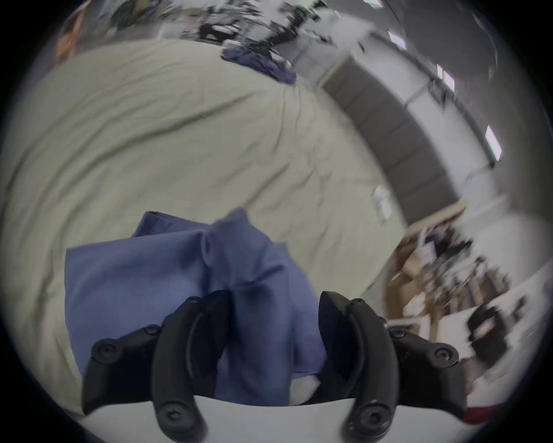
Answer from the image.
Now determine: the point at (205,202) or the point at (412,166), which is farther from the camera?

the point at (412,166)

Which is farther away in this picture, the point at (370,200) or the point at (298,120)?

the point at (370,200)

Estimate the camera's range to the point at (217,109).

21.0 cm

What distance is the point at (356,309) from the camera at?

7.1 cm

